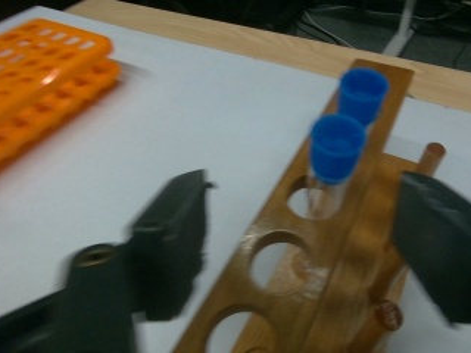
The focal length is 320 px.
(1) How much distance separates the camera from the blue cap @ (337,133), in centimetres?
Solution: 9.6 centimetres
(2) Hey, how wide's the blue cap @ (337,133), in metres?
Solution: 0.014 metres
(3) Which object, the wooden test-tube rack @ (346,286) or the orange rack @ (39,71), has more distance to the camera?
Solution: the orange rack
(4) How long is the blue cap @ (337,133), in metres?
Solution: 0.021 metres
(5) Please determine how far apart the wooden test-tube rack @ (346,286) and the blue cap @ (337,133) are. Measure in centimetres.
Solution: 10.9 centimetres
